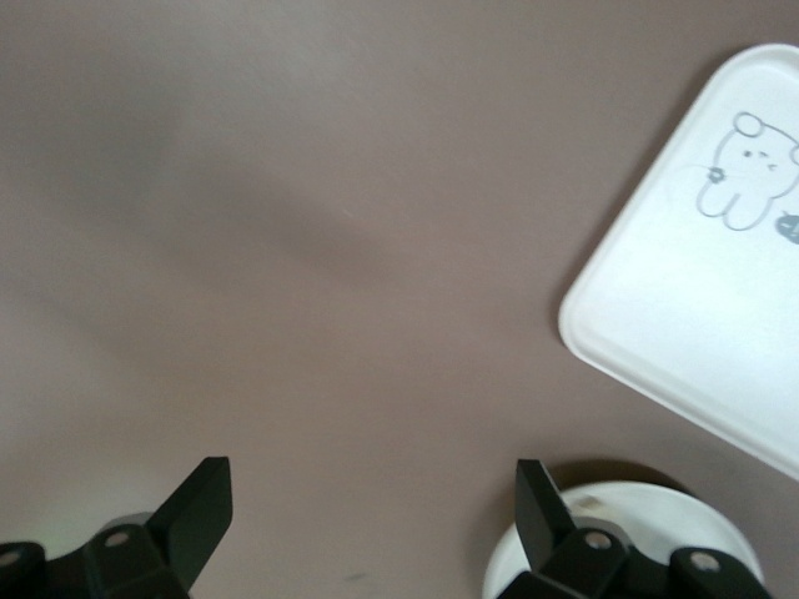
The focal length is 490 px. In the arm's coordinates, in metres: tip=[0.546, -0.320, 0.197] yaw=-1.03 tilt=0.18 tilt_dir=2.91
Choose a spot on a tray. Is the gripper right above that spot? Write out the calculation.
Tray: pixel (681, 306)
Going straight down, the gripper lands at: (422, 331)
Offset right in the image ≈ 0.175 m
Offset up in the image ≈ 0.022 m
Image right, in the arm's axes = (cos(yaw), sin(yaw)) = (cos(-1.03), sin(-1.03)) = (0.515, -0.857)
Image up, in the arm's axes = (-sin(yaw), cos(yaw)) = (0.857, 0.515)
Move = offset right × image right + offset up × image up = 0.175 × (0.515, -0.857) + 0.022 × (0.857, 0.515) = (0.109, -0.139) m
New position = tip + move = (0.546, -0.320) + (0.109, -0.139) = (0.655, -0.459) m
Length of the move = √(0.109² + (-0.139)²) = 0.177 m
Lined up (within 0.02 m)? 0.177 ≥ 0.02, so no
